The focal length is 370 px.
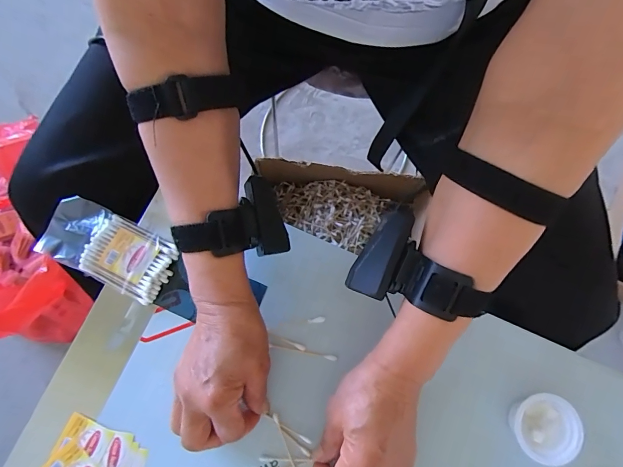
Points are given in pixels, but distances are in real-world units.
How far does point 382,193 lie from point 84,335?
23.62 inches

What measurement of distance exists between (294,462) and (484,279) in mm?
224

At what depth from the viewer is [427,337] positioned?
0.273 meters

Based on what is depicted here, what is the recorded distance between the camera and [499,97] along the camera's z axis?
0.801ft

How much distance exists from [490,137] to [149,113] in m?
0.228

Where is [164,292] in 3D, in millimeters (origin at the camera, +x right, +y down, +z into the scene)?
(-143, 58, 345)

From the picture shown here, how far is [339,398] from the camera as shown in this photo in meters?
0.292

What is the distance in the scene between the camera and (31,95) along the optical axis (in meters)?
0.878

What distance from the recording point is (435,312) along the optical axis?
0.870 ft

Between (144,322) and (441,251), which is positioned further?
(144,322)

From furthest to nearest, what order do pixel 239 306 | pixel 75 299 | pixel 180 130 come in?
1. pixel 75 299
2. pixel 239 306
3. pixel 180 130

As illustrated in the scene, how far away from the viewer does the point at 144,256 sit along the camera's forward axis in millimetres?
341

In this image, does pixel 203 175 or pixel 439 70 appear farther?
pixel 439 70

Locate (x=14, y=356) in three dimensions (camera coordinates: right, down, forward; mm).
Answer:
(-662, 275, 769)

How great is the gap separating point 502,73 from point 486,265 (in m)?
0.123

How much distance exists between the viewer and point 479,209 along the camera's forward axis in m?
0.254

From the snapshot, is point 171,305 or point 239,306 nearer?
point 239,306

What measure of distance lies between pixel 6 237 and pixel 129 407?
2.018 ft

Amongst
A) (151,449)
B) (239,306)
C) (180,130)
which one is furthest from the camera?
(151,449)

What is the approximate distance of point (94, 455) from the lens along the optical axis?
0.307m

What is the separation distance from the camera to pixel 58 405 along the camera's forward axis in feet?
1.037

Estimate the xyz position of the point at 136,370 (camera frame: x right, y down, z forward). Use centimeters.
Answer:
(-16.4, 12.9, 32.9)

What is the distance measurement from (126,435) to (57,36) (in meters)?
1.086
